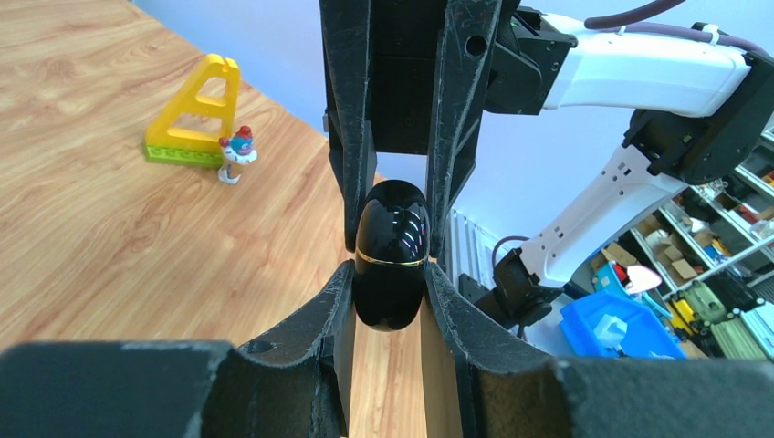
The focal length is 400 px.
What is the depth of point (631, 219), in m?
0.444
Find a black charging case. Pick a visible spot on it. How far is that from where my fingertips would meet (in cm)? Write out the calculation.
Where the fingertips would meet: pixel (390, 269), depth ~ 14.9 cm
Black charging case: pixel (391, 251), depth ~ 11.1 cm
Ahead = object depth - fingertip depth = 11.1 - 14.9 = -3.8 cm
Right of the fingertips ~ 0.1 cm
Down from the fingertips ~ -0.9 cm
Distance = sqrt(ahead**2 + right**2 + down**2) = sqrt((-3.8)**2 + 0.1**2 + (-0.9)**2) = 3.9 cm
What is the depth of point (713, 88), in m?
0.334
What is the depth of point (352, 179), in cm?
14.9
